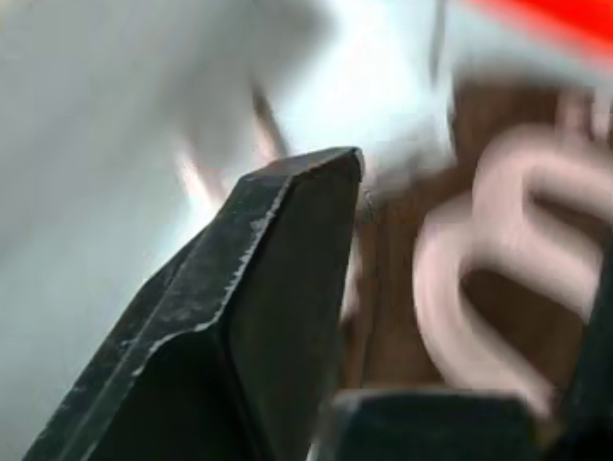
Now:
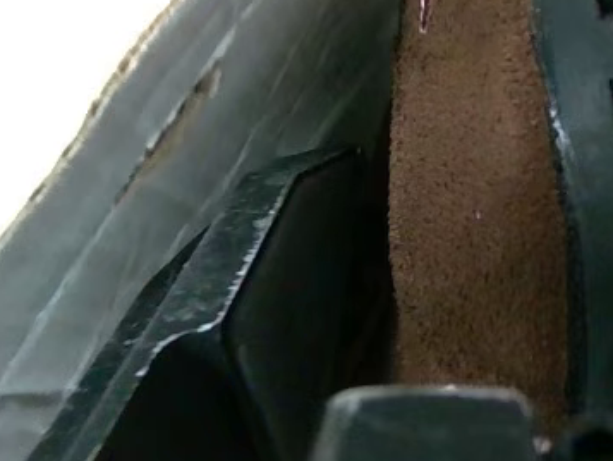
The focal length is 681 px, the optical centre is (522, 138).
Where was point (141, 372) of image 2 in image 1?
on the gripper
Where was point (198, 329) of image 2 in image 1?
on the gripper
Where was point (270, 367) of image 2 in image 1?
on the gripper
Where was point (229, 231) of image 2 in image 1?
on the gripper
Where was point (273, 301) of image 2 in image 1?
on the gripper
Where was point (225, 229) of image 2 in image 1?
on the gripper
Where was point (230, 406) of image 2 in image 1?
on the gripper
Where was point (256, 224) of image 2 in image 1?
on the gripper
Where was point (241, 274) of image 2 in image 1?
on the gripper
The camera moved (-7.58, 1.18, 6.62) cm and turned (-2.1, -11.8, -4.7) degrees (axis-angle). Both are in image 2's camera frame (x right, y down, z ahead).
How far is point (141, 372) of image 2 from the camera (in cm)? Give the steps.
Same point in image 1: it moves with the camera, so can't triangulate
Depth by eye ≈ 5.4 cm
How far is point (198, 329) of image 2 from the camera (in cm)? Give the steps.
Same point in image 1: it moves with the camera, so can't triangulate
Depth by eye ≈ 5.7 cm
